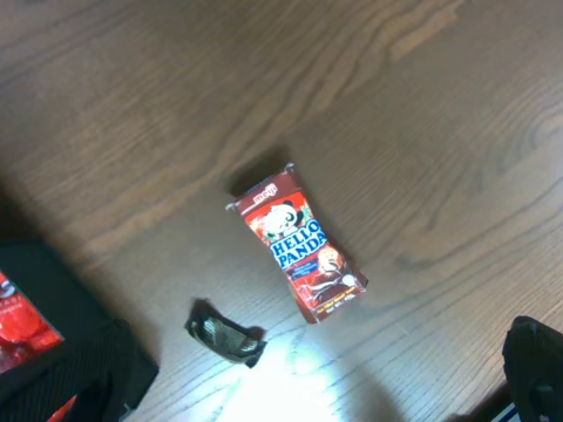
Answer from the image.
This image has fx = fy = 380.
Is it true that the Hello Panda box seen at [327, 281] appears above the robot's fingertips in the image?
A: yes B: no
A
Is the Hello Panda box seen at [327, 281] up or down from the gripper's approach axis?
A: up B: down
B
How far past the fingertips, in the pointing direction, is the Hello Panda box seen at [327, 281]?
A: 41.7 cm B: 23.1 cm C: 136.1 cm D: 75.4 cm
B
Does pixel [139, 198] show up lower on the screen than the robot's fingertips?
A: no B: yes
A
